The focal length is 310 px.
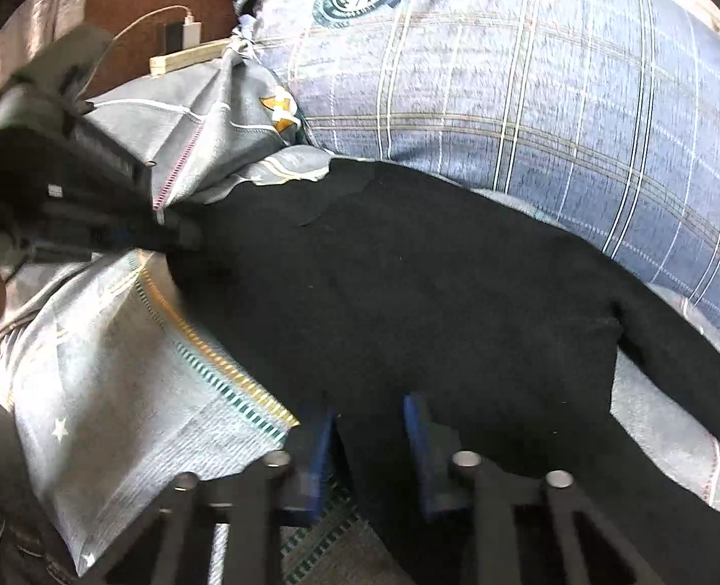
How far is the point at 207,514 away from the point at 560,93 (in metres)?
0.427

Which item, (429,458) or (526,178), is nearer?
(429,458)

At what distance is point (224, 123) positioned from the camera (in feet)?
0.996

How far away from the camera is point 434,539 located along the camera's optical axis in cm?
8.7

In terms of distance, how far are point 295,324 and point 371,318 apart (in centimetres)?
4.0

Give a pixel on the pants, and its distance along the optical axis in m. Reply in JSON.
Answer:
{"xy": [438, 290], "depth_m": 0.177}

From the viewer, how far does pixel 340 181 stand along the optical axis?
0.279m

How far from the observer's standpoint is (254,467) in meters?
0.070

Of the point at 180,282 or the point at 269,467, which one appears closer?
the point at 269,467

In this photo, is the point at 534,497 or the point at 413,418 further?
the point at 413,418

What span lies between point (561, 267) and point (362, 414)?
0.164 m

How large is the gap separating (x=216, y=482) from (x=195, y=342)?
10.5cm

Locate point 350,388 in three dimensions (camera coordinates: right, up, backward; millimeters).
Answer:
(-5, -43, -136)

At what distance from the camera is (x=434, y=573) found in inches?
3.10

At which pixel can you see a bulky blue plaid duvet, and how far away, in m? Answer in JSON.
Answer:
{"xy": [564, 112], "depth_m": 0.246}

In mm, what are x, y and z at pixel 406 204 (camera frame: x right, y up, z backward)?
(37, 70, -239)

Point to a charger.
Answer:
(193,35)

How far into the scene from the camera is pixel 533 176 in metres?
0.299

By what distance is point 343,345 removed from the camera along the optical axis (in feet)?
0.497

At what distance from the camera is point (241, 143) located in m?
0.326
